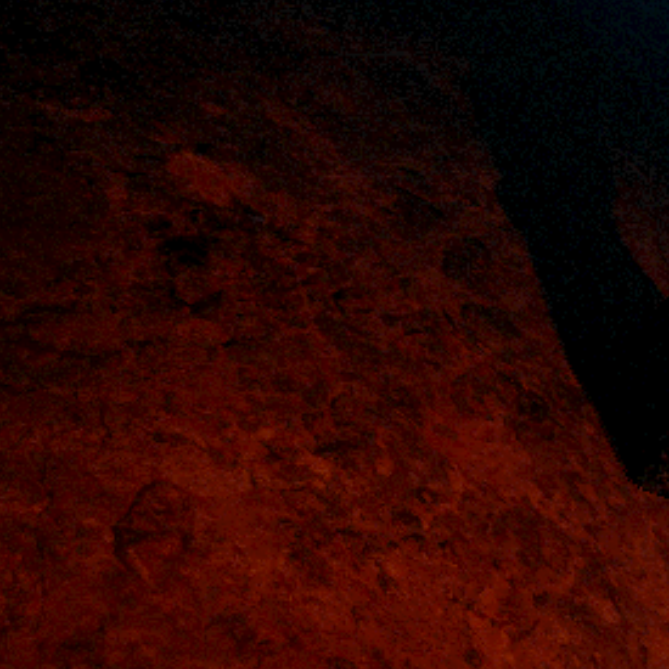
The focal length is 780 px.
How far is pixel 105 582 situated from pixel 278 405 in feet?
2.19

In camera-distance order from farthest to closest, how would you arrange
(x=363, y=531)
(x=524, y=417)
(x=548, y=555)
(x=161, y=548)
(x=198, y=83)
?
(x=198, y=83) → (x=524, y=417) → (x=548, y=555) → (x=363, y=531) → (x=161, y=548)

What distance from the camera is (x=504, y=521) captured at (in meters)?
1.88

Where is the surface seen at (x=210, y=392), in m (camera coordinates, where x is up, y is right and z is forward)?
(-0.13, -0.28, 1.67)

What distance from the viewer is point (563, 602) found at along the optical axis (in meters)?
1.78

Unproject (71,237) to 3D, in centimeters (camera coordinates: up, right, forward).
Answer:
(23, -63, 182)

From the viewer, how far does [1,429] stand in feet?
4.35

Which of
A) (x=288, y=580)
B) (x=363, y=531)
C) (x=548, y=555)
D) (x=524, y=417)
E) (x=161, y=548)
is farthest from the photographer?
(x=524, y=417)

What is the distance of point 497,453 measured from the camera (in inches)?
81.0

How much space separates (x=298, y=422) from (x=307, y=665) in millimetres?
575

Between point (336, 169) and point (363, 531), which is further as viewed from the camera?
point (336, 169)

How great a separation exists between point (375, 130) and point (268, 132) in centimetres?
56

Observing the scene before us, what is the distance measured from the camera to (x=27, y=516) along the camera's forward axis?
3.97 feet

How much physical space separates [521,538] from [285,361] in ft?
2.28

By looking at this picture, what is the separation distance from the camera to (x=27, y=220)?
1.80 m

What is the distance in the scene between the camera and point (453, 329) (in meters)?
2.39

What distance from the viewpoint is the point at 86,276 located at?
1764mm

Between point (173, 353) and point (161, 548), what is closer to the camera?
point (161, 548)

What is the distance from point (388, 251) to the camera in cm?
250

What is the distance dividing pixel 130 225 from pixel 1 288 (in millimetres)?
464

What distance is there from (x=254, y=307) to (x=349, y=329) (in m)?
0.27

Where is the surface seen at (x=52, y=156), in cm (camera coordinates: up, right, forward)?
(46, -74, 199)

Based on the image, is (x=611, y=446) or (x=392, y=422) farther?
(x=611, y=446)
